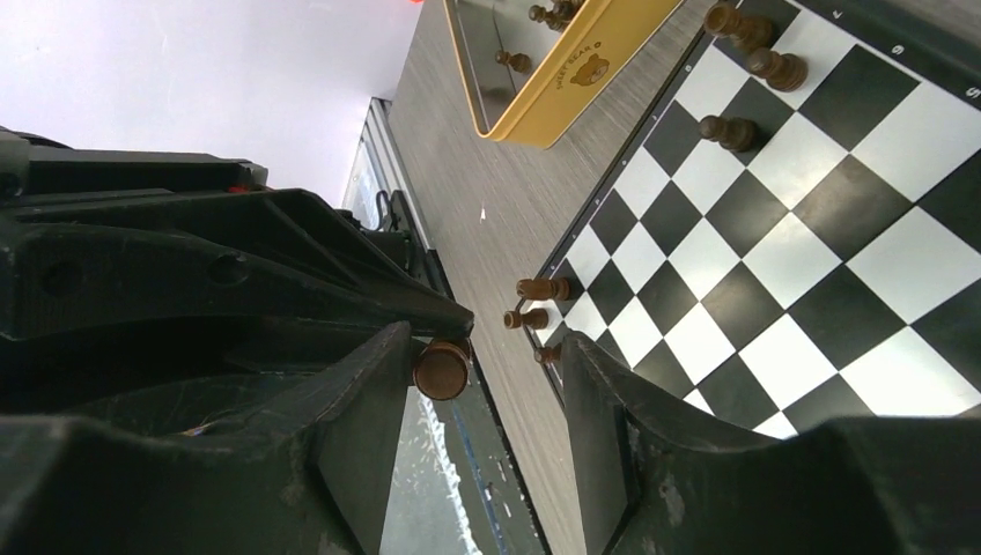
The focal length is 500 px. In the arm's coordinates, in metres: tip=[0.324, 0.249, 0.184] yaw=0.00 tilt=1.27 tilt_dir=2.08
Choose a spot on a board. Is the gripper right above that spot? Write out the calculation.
Board: at (771, 265)
Where the gripper would land: (482, 335)
Gap right in the picture ≈ 0.005 m
Gap up in the picture ≈ 0.031 m
Picture right, in the arm's axes = (cos(yaw), sin(yaw)) = (cos(0.00), sin(0.00)) = (1.000, 0.000)
Picture up, in the arm's axes = (-sin(yaw), cos(yaw)) = (0.000, 1.000)
Move = gap right × picture right + gap up × picture up = 0.005 × (1.000, 0.000) + 0.031 × (0.000, 1.000) = (0.005, 0.031) m
Goal = tip + move = (0.324, 0.249) + (0.005, 0.031) = (0.329, 0.280) m
Distance to move = √(0.005² + 0.031²) = 0.031 m
Lined up (within 0.02 m)? 0.031 ≥ 0.02, so no
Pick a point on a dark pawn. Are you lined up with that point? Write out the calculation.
Dark pawn: at (727, 132)
Where the gripper would land: (482, 335)
Gap right in the picture ≈ -0.002 m
Gap up in the picture ≈ 0.094 m
Picture right, in the arm's axes = (cos(yaw), sin(yaw)) = (cos(0.00), sin(0.00)) = (1.000, 0.000)
Picture up, in the arm's axes = (-sin(yaw), cos(yaw)) = (0.000, 1.000)
Move = gap right × picture right + gap up × picture up = -0.002 × (1.000, 0.000) + 0.094 × (0.000, 1.000) = (-0.002, 0.094) m
Goal = tip + move = (0.324, 0.249) + (-0.002, 0.094) = (0.322, 0.343) m
Distance to move = √((-0.002)² + 0.094²) = 0.094 m
Lined up (within 0.02 m)? 0.094 ≥ 0.02, so no
